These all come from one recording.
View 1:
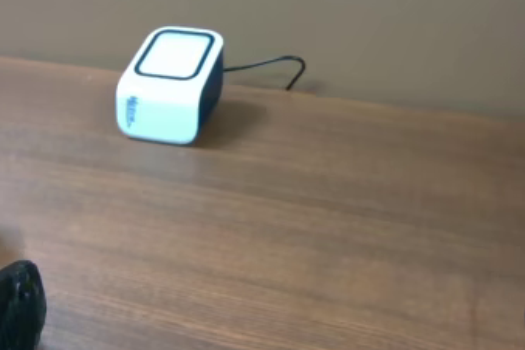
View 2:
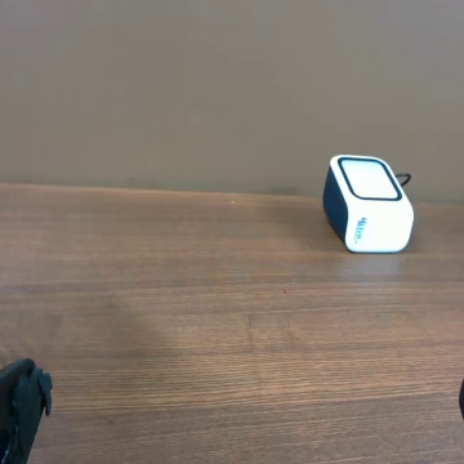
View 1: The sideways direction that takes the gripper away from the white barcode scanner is right.
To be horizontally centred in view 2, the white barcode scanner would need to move left.
